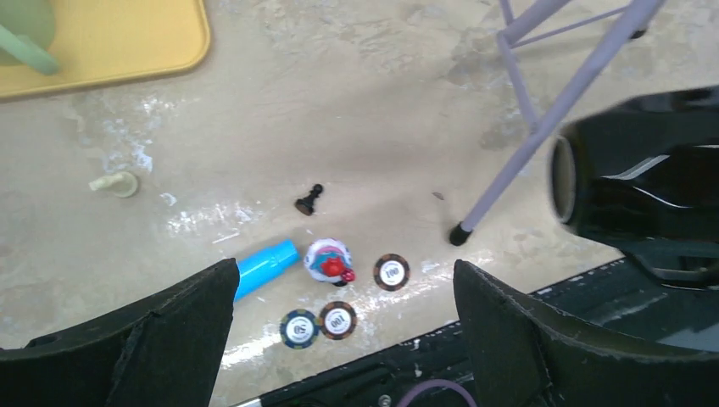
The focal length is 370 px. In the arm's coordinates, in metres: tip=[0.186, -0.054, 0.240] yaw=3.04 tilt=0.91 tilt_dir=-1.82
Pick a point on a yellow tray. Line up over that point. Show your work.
Yellow tray: at (125, 40)
Going straight down, the gripper lands at: (315, 245)
Offset right in the picture ≈ -0.179 m
Offset up in the picture ≈ 0.191 m
Picture right, in the arm's axes = (cos(yaw), sin(yaw)) = (cos(3.04), sin(3.04)) = (-0.995, 0.101)
Picture up, in the arm's axes = (-sin(yaw), cos(yaw)) = (-0.101, -0.995)
Move = offset right * picture right + offset up * picture up = -0.179 * (-0.995, 0.101) + 0.191 * (-0.101, -0.995) = (0.159, -0.208) m
Goal = tip + move = (0.186, -0.054) + (0.159, -0.208) = (0.345, -0.262) m
Length of the move = sqrt(0.159^2 + (-0.208)^2) = 0.262 m
Lined up already (within 0.02 m)? 0.262 >= 0.02, so no
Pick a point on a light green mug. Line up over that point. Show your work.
Light green mug: at (30, 47)
Going straight down, the gripper lands at: (315, 245)
Offset right in the picture ≈ -0.222 m
Offset up in the picture ≈ 0.152 m
Picture right, in the arm's axes = (cos(yaw), sin(yaw)) = (cos(3.04), sin(3.04)) = (-0.995, 0.101)
Picture up, in the arm's axes = (-sin(yaw), cos(yaw)) = (-0.101, -0.995)
Move = offset right * picture right + offset up * picture up = -0.222 * (-0.995, 0.101) + 0.152 * (-0.101, -0.995) = (0.206, -0.174) m
Goal = tip + move = (0.186, -0.054) + (0.206, -0.174) = (0.392, -0.228) m
Length of the move = sqrt(0.206^2 + (-0.174)^2) = 0.270 m
Lined up already (within 0.02 m)? 0.270 >= 0.02, so no
